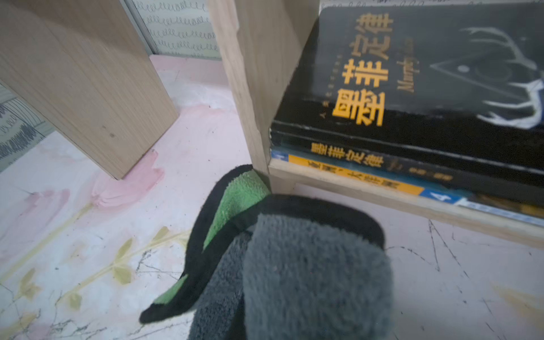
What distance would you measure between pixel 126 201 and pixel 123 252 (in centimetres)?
7.2

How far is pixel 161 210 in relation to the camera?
0.864 feet

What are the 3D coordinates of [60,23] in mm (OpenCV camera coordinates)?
(-220, -141, 199)

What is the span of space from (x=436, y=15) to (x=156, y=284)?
0.355 m

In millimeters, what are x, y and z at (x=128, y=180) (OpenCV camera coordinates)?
(-222, 19, 300)

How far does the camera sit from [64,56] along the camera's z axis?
210 millimetres

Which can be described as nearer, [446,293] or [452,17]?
[452,17]

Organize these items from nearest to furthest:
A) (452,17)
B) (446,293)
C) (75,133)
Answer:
(452,17)
(446,293)
(75,133)

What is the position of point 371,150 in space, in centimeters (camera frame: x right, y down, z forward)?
(5.2, -0.8, 9.8)

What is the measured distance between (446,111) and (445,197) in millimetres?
43

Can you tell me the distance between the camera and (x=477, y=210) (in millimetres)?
97

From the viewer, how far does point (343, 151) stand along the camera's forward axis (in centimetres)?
10.4

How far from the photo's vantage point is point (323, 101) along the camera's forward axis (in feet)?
0.375

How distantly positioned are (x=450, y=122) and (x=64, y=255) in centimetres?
40.2

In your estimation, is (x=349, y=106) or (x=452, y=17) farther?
(x=452, y=17)

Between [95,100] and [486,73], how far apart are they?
1.243 ft

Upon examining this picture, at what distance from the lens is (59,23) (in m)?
0.199

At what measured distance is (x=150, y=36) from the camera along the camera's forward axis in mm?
572

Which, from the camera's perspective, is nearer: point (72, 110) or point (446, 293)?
point (446, 293)

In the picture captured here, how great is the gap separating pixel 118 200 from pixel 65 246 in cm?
7.5

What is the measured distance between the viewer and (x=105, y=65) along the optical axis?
24.5 cm

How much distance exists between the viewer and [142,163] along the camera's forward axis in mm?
318

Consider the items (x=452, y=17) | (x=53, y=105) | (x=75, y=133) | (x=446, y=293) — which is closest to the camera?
(x=452, y=17)
